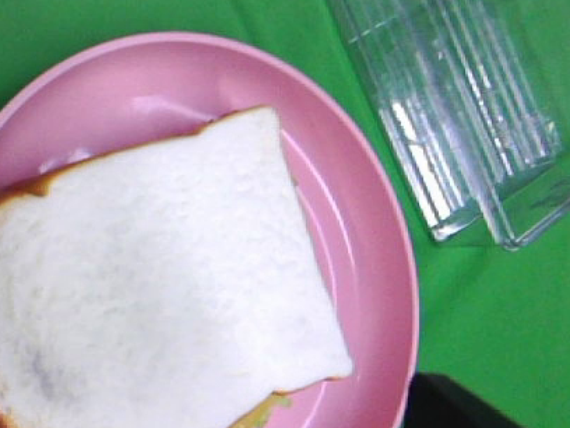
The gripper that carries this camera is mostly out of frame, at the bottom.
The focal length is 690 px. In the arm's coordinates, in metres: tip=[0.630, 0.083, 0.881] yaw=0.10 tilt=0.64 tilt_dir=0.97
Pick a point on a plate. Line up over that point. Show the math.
Plate: at (132, 90)
Spot straight below the gripper: (38, 381)
Offset right in the image: about 0.044 m
Offset up in the image: about 0.110 m
Image right, in the arm's axes = (cos(yaw), sin(yaw)) = (cos(0.10), sin(0.10)) = (0.995, 0.100)
Image up, in the arm's axes = (-sin(yaw), cos(yaw)) = (-0.100, 0.995)
Move = offset right * image right + offset up * image up = 0.044 * (0.995, 0.100) + 0.110 * (-0.100, 0.995) = (0.033, 0.114) m
Target = tip + move = (0.630, 0.083) + (0.033, 0.114) = (0.663, 0.197) m
Length of the move = sqrt(0.033^2 + 0.114^2) = 0.119 m
Already lined up (within 0.02 m)? 0.119 >= 0.02, so no
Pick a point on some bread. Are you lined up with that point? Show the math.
Bread: at (139, 295)
Spot straight below the gripper: (38, 381)
Offset right in the image: about 0.032 m
Offset up in the image: about 0.027 m
Image right, in the arm's axes = (cos(yaw), sin(yaw)) = (cos(0.10), sin(0.10)) = (0.995, 0.100)
Image up, in the arm's axes = (-sin(yaw), cos(yaw)) = (-0.100, 0.995)
Move = offset right * image right + offset up * image up = 0.032 * (0.995, 0.100) + 0.027 * (-0.100, 0.995) = (0.029, 0.030) m
Target = tip + move = (0.630, 0.083) + (0.029, 0.030) = (0.659, 0.113) m
Length of the move = sqrt(0.029^2 + 0.030^2) = 0.042 m
Lined up (within 0.02 m)? 0.042 >= 0.02, so no
